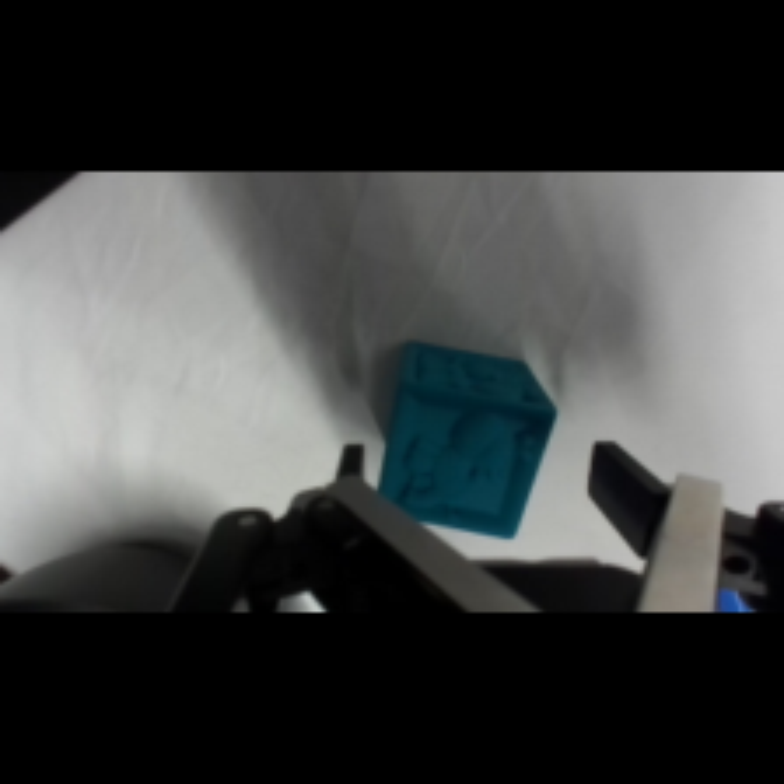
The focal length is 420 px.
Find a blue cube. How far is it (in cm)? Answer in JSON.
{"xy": [470, 435], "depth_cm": 14.5}
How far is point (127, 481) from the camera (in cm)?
22.1
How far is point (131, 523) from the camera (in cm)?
23.0
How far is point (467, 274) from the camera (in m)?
0.174
